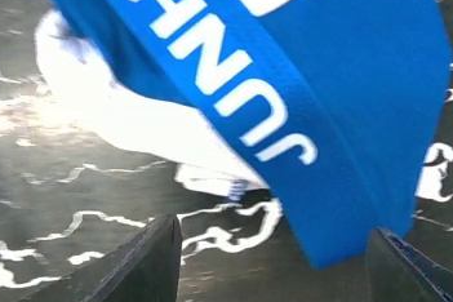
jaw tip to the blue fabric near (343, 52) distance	6.1 centimeters
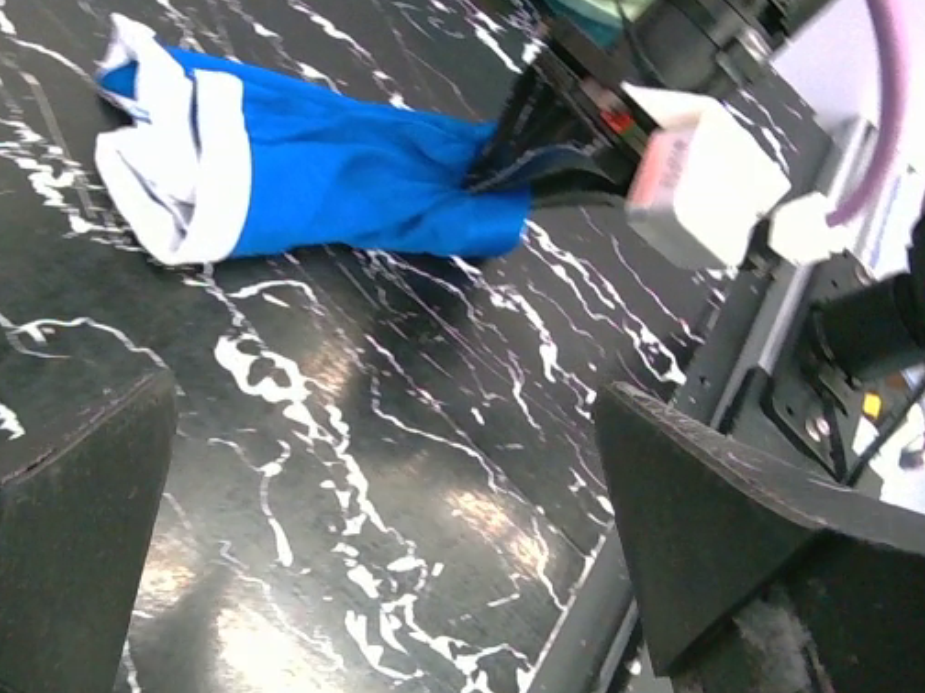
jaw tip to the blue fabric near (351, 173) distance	21.8 centimeters
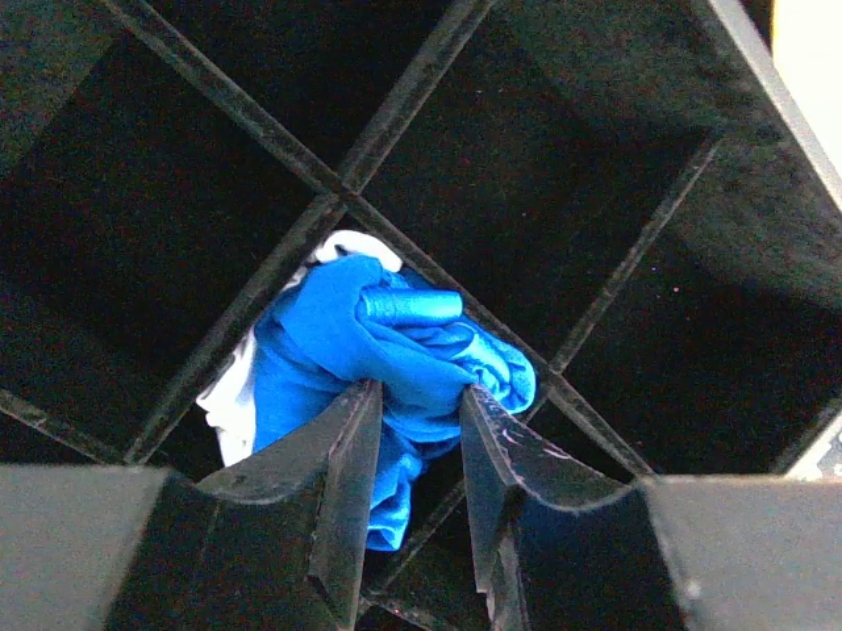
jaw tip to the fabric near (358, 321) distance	3.5 centimeters
